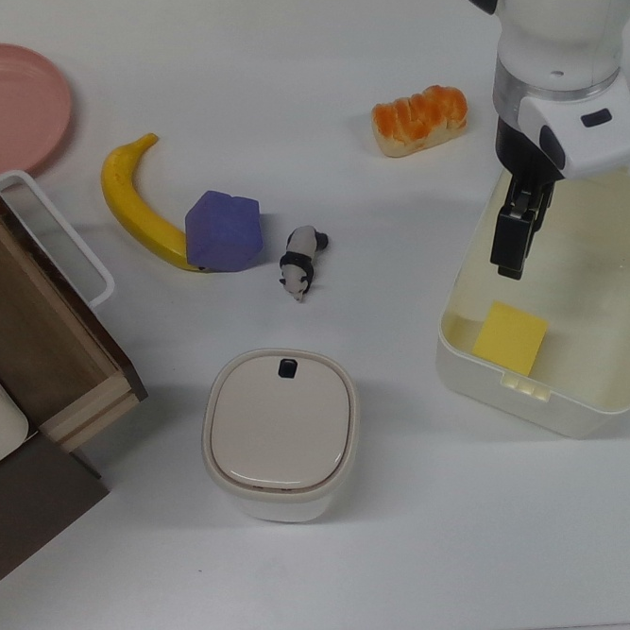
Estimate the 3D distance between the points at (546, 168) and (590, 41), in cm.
12.7
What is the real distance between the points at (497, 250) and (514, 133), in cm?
10.4
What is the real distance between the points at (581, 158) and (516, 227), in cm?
10.7
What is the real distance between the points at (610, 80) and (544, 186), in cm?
12.4
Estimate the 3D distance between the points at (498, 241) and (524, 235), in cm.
2.5
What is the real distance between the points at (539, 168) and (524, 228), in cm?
4.8
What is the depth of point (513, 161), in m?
0.67
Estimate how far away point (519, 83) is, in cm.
59.2
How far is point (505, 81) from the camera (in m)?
0.61
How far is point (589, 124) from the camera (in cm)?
58.7
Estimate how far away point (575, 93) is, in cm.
58.4
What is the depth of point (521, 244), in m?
0.68
